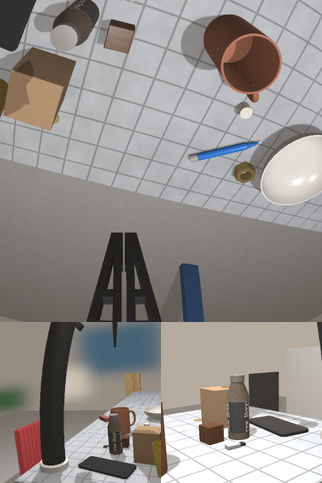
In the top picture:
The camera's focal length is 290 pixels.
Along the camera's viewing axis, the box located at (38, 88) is thirty-seven centimetres out.
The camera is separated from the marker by fifty-two centimetres.
